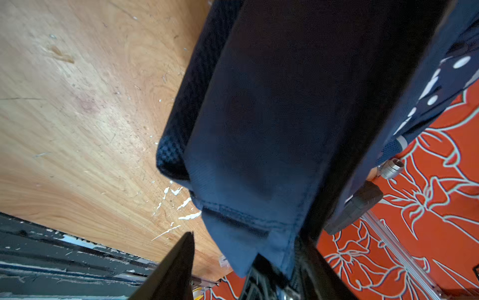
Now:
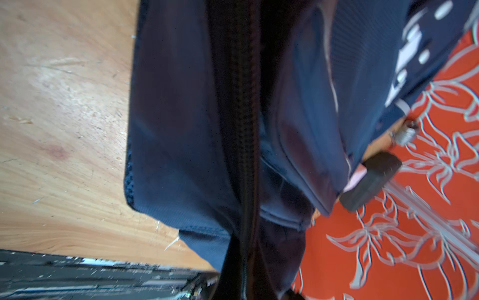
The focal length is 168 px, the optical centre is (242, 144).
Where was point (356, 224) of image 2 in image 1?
[332, 247]
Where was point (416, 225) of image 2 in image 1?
[384, 255]
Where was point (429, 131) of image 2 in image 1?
[410, 170]
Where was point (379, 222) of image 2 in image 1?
[352, 249]
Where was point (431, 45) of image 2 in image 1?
[440, 92]
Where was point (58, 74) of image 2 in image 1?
[122, 17]
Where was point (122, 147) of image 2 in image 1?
[154, 116]
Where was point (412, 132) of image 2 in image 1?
[397, 168]
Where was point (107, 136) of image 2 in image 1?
[144, 100]
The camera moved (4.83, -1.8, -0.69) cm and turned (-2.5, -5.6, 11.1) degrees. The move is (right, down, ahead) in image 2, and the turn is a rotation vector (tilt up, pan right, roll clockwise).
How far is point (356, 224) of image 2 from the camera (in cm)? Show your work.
Same point in image 1: (332, 247)
Lens distortion: small, but non-square pixels can throw off triangulation
Estimated depth ≈ 73.7 cm
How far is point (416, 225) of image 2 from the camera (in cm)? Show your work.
Same point in image 1: (384, 255)
Lens distortion: small, but non-square pixels can throw off triangulation
Estimated depth ≈ 66.9 cm
